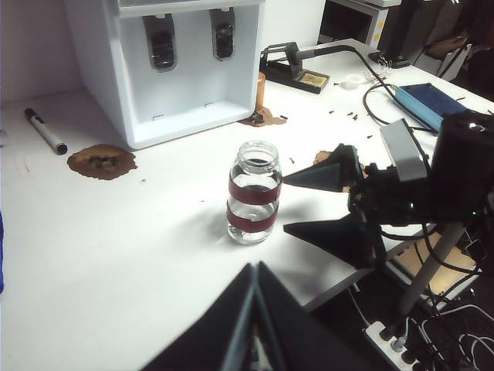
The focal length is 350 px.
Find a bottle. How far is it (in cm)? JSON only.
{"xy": [253, 193], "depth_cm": 39.2}
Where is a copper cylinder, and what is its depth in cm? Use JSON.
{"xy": [261, 90], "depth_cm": 70.0}
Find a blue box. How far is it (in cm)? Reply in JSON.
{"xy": [433, 101], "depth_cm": 73.0}
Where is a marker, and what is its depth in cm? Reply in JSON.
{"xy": [44, 130], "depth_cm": 60.6}
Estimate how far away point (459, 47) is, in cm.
209.1
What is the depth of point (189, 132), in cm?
62.8
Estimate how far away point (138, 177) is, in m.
0.544
